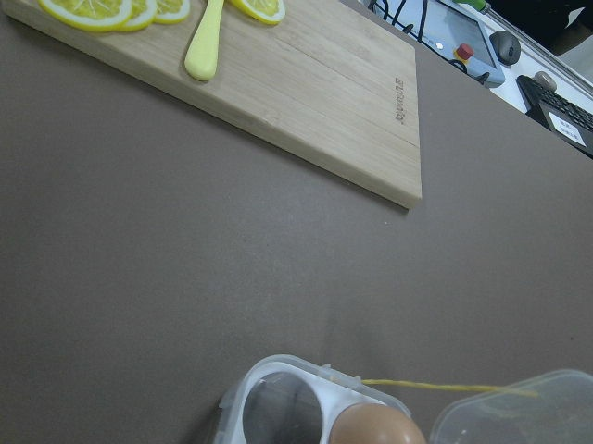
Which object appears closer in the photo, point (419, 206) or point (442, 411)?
point (442, 411)

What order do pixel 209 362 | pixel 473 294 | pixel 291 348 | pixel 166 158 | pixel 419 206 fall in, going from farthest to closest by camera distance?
pixel 419 206, pixel 473 294, pixel 166 158, pixel 291 348, pixel 209 362

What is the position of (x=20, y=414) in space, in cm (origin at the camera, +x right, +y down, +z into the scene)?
(-11.4, 7.9, 17.7)

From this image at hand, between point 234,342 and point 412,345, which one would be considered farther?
point 412,345

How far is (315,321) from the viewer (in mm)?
269

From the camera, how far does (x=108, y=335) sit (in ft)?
0.686

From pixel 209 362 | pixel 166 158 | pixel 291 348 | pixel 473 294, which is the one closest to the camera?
pixel 209 362

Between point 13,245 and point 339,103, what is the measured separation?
0.267m

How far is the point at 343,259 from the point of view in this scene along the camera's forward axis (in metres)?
0.306

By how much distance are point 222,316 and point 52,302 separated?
8.5cm

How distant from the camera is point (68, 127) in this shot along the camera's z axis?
10.08 inches

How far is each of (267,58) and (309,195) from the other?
125mm

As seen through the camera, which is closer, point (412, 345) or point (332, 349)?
point (332, 349)

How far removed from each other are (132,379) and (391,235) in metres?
0.217

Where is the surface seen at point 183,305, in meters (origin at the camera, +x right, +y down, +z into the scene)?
(-0.061, 0.044, 0.234)

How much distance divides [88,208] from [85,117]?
0.218ft

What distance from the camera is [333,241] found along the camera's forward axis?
1.018ft

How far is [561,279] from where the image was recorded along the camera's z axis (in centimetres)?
43.0

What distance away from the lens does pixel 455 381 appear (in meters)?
0.298

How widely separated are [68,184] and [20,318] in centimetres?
7.8

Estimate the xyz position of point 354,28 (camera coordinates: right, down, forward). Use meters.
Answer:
(0.061, -0.210, 0.460)

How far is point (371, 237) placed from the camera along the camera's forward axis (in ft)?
1.088

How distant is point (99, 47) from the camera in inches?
11.21
